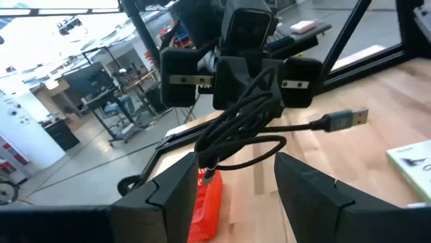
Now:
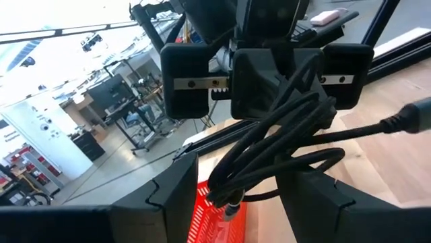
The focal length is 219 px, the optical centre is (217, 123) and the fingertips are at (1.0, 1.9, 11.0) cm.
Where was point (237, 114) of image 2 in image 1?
[217, 105]
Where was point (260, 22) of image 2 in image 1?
[239, 36]
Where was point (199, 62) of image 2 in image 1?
[190, 63]
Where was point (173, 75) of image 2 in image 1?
[169, 72]
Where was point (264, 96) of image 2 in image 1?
[238, 94]
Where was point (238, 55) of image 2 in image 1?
[220, 61]
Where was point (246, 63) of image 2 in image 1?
[226, 67]
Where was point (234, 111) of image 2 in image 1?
[215, 103]
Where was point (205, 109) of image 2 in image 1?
[192, 100]
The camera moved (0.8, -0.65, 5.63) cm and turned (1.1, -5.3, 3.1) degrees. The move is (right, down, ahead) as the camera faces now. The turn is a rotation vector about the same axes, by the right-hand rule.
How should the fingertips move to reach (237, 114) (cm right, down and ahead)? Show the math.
Same point in image 1: (217, 105)
Lens distortion: small
Corrected for the turn = (217, 105) rotated by (-1.1, 5.3, -3.1) degrees = (236, 109)
Shift in y = 109 − 114 = -5 px, too small to triangulate
Depth by eye ≈ 18.6 cm
Right of the camera = (x − centre x) × depth ÷ focal length = (237 − 217) × 18.6 ÷ 219 = 1.7 cm
Down from the camera = (y − centre y) × depth ÷ focal length = (114 − 123) × 18.6 ÷ 219 = -0.8 cm
Offset = (right, down, depth) − fingertips = (1.7, -0.8, 18.6) − (1.0, 1.9, 11.0) = (0.7, -2.7, 7.6) cm
Between the fingers? no
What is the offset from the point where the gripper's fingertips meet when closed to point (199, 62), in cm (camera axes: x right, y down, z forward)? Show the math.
Same point in image 1: (190, 63)
Lens distortion: small
Corrected for the turn = (190, 63) rotated by (-1.1, 5.3, -3.1) degrees = (207, 69)
Shift in x = 207 − 199 = 8 px, too small to triangulate
Depth by eye ≈ 17.4 cm
Right of the camera = (x − centre x) × depth ÷ focal length = (199 − 217) × 17.4 ÷ 219 = -1.4 cm
Down from the camera = (y − centre y) × depth ÷ focal length = (62 − 123) × 17.4 ÷ 219 = -4.8 cm
Offset = (right, down, depth) − fingertips = (-1.4, -4.8, 17.4) − (1.0, 1.9, 11.0) = (-2.4, -6.7, 6.4) cm
Between the fingers? no
